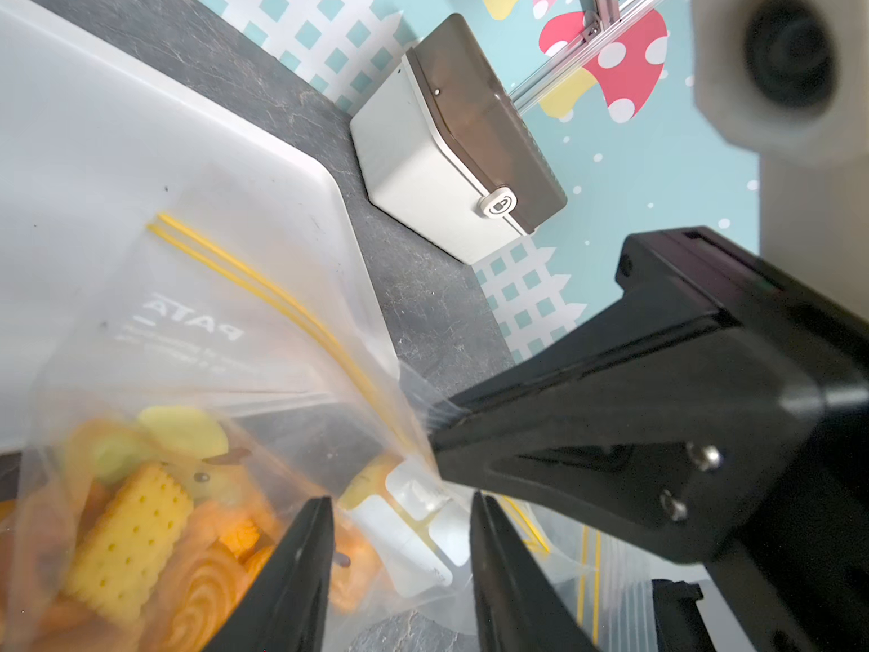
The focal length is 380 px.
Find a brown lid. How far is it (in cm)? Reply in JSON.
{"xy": [477, 120], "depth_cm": 46.4}
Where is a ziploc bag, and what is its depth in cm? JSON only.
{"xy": [67, 575], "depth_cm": 12.4}
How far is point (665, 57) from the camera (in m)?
0.672
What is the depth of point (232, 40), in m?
0.452
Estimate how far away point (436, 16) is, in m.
0.608
